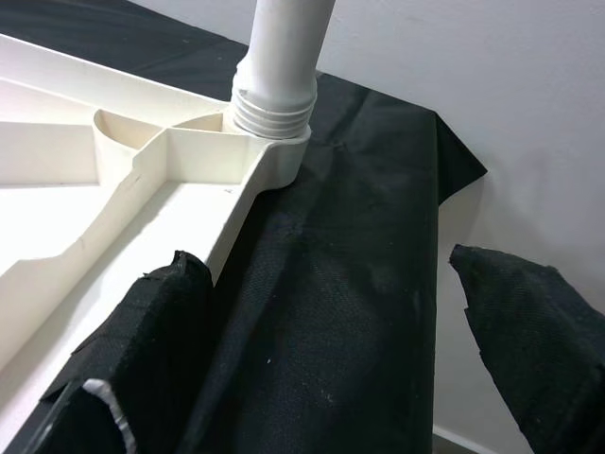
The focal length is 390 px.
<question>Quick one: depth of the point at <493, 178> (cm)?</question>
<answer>About 51.0 centimetres.</answer>
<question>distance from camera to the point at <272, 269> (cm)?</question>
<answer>About 20.7 centimetres.</answer>
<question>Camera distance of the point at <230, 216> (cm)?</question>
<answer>The camera is 18.2 centimetres from the point at <230, 216>.</answer>
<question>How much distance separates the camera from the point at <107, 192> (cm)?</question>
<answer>The camera is 21.3 centimetres from the point at <107, 192>.</answer>
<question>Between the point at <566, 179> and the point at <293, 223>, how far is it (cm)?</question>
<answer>It's about 41.9 centimetres.</answer>
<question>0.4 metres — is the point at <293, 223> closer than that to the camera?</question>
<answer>yes</answer>
